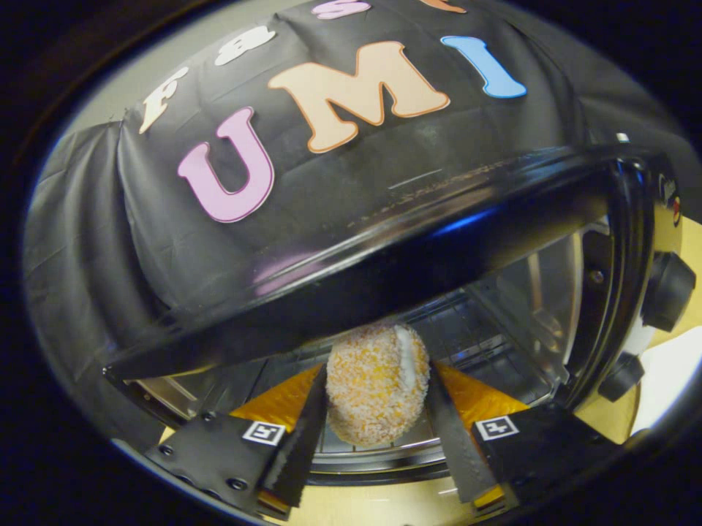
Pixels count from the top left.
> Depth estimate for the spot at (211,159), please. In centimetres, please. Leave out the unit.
50.2
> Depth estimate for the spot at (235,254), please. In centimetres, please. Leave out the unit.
59.0
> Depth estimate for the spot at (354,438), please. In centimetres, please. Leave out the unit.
9.0
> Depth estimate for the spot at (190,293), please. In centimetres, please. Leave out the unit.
64.4
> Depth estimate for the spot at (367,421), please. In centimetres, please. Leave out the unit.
9.0
